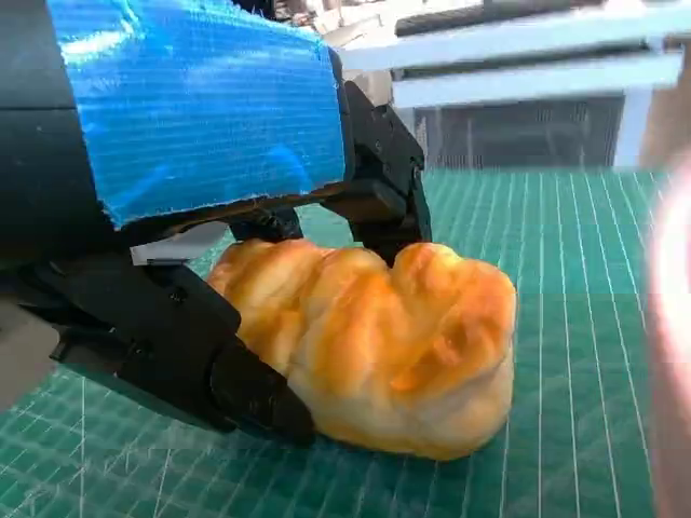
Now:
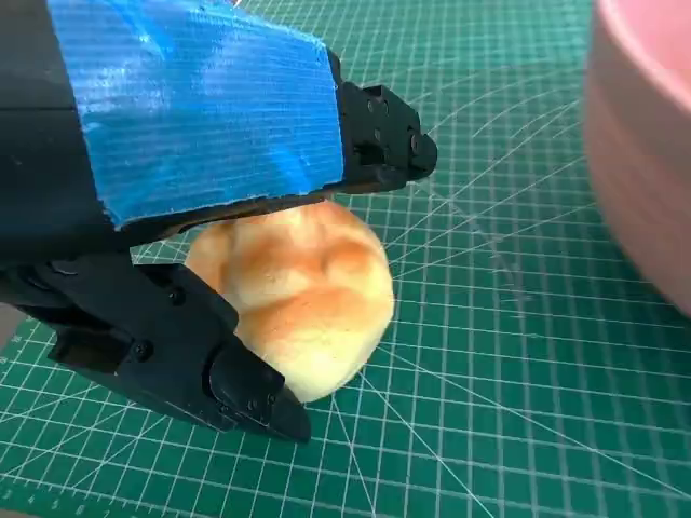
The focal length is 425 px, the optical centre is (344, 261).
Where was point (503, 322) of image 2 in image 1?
out of view
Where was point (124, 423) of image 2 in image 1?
out of view
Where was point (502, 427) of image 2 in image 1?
out of view
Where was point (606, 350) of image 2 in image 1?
out of view
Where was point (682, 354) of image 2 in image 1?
out of view
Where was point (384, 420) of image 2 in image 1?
out of view
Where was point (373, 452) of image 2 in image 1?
out of view
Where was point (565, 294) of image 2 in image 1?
out of view
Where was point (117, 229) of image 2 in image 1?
on the gripper
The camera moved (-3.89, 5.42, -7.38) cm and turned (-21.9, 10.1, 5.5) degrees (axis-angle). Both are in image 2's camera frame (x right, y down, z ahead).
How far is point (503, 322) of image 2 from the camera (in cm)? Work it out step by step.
In image 1: out of view, so can't triangulate
Depth ≈ 16.6 cm
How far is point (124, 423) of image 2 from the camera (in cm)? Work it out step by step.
In image 1: out of view, so can't triangulate
Depth ≈ 15.8 cm
